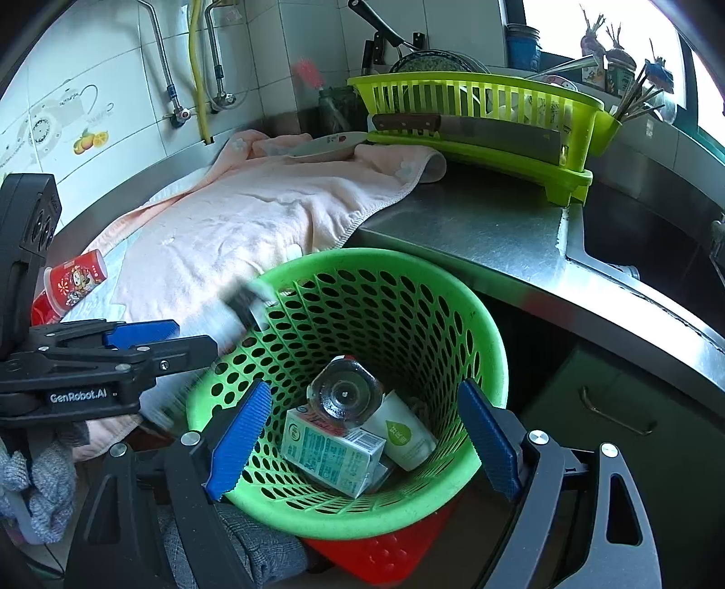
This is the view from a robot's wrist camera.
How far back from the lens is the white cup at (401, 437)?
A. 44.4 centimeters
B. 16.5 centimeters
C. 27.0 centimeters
C.

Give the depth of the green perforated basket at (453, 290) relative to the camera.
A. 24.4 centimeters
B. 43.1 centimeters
A.

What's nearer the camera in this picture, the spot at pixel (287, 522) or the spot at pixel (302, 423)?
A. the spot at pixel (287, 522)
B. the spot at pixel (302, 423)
A.

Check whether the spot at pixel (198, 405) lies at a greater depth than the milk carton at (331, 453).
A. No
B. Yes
A.

